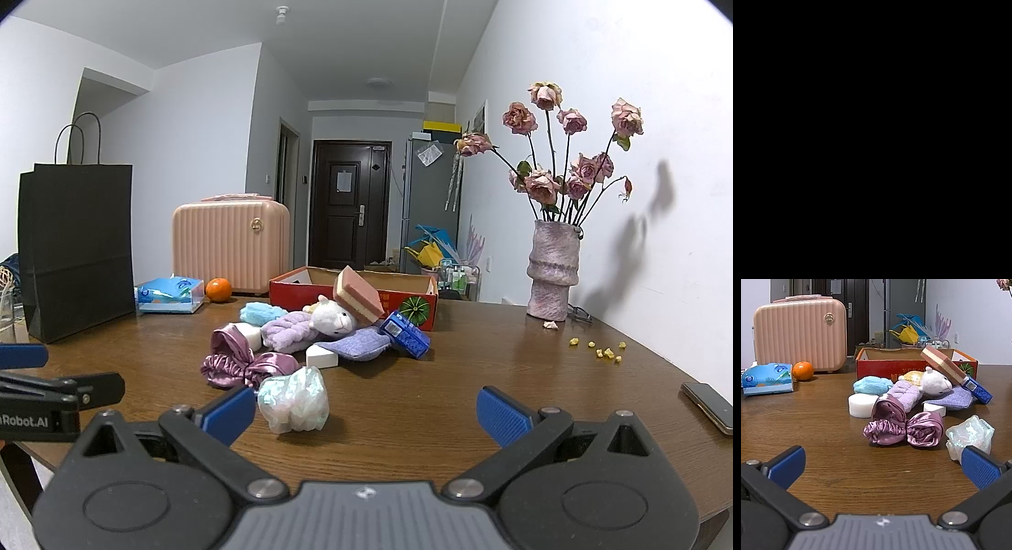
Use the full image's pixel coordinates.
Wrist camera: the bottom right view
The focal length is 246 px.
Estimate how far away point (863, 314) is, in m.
4.916
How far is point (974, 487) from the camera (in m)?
0.263
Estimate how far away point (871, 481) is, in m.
0.282
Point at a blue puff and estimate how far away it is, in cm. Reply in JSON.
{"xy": [871, 384], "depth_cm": 48.6}
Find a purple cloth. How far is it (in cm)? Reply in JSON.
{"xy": [954, 397], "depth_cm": 45.3}
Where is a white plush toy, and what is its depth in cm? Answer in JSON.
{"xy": [935, 381], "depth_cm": 46.2}
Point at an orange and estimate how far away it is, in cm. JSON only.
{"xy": [803, 370], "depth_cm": 68.5}
